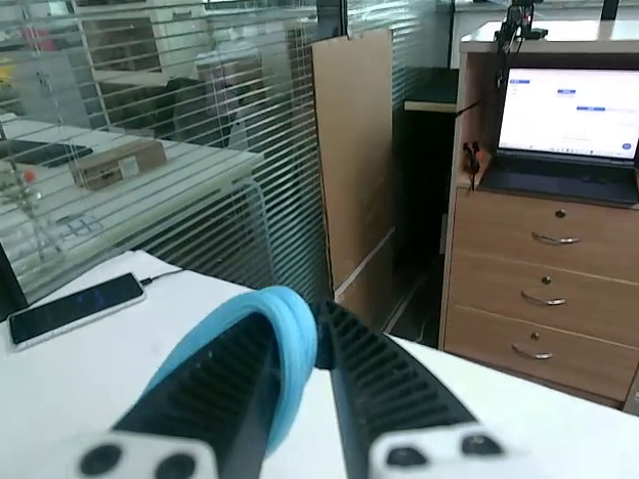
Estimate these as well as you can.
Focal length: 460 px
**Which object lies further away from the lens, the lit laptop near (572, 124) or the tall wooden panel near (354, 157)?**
The tall wooden panel is farther.

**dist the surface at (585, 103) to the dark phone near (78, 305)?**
That's roughly 117.2 centimetres.

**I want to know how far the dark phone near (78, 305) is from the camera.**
About 64.9 centimetres from the camera.

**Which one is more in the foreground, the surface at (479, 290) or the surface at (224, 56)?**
The surface at (224, 56) is closest.

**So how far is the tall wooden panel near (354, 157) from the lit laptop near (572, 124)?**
Roughly 56.9 centimetres.

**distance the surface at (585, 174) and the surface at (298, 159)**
Close to 72.5 centimetres.

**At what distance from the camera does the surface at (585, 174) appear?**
It's 115.2 centimetres away.

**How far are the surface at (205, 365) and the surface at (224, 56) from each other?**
About 92.6 centimetres apart.

